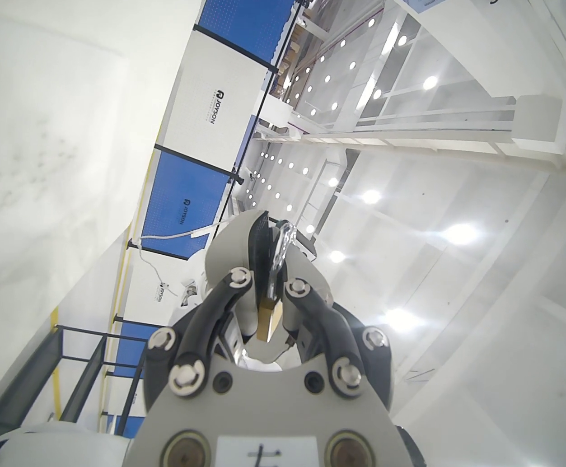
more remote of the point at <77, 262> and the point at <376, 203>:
point at <376, 203>
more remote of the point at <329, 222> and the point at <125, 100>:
point at <329, 222>
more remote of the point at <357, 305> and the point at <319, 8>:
point at <319, 8>
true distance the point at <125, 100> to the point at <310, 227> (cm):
1032
